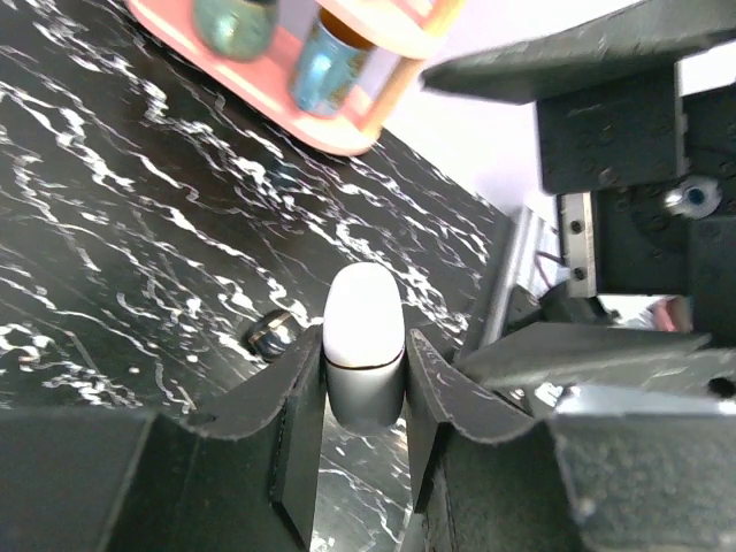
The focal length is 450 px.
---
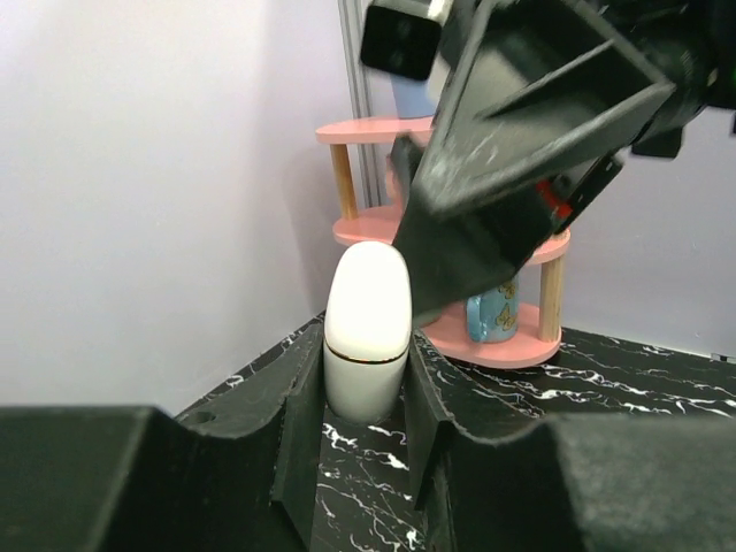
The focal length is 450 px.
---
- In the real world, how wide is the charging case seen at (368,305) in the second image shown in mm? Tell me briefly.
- Around 22 mm across.
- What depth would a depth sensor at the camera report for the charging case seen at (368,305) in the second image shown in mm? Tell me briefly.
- Roughly 112 mm from the viewpoint.
